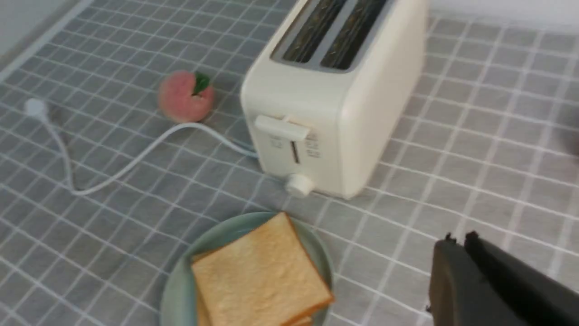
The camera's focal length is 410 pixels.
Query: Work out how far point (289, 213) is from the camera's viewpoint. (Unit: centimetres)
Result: 50
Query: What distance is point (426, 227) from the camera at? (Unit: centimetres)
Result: 46
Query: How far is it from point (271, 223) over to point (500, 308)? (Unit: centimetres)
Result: 38
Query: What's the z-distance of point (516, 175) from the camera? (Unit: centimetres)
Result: 47
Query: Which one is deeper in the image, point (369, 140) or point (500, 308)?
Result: point (369, 140)
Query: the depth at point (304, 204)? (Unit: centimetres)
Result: 50
